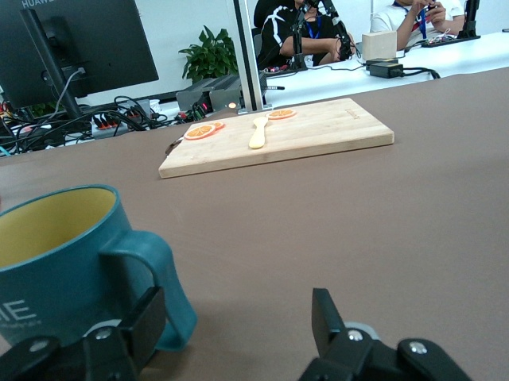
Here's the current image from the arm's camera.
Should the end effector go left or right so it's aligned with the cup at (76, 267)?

Left.

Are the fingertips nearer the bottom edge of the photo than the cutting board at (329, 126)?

Yes.

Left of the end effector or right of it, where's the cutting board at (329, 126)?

Right.

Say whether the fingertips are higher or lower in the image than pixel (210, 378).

Higher.

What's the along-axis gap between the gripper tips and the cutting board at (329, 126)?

Roughly 13 in.

